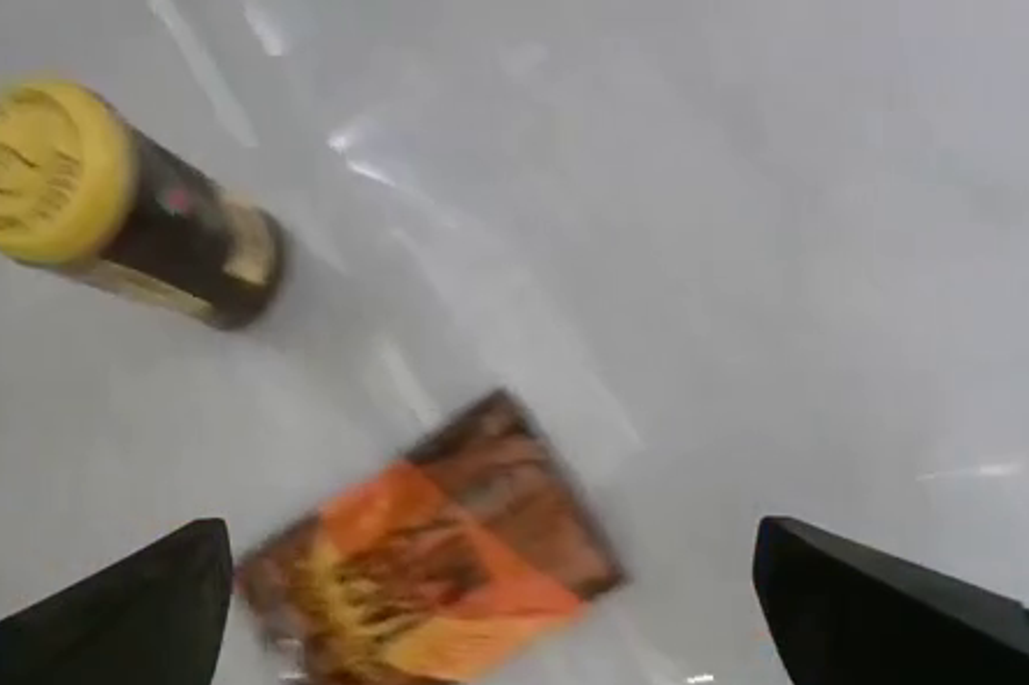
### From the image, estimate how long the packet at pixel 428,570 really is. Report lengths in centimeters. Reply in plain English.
I'd put the packet at pixel 428,570 at 12.6 centimeters.

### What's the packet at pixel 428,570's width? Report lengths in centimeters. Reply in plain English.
Around 7.8 centimeters across.

